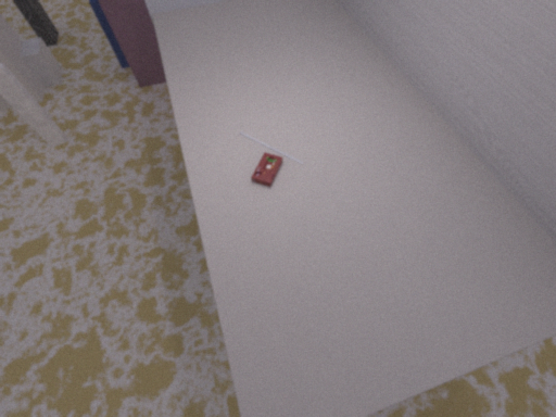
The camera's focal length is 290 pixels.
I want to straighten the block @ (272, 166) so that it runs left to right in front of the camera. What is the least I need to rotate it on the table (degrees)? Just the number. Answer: 69
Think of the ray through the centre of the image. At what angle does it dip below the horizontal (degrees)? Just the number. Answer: 59
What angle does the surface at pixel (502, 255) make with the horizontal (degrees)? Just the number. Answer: 0
